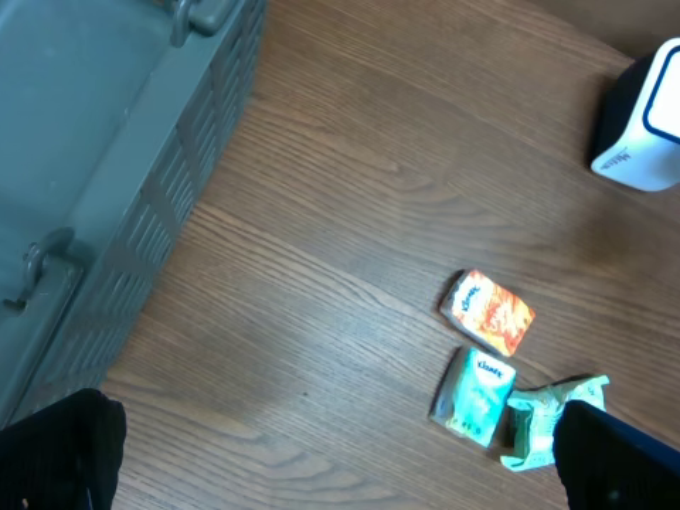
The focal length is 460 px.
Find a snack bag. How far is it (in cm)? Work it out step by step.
Position in the image: (486, 312)
Edge pixels: (452, 288), (522, 336)
Size in the image = √((522 - 452)² + (336 - 288)²) = 85 px
True size ≈ 7.7 cm
Distance from the camera = focal length × true size / size in the image = 460 × 7.7 / 85 = 41.7 cm
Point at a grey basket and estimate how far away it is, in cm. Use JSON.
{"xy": [61, 101], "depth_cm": 39.3}
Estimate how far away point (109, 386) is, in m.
0.388
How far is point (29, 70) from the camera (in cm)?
39.2
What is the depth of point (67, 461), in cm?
8.1
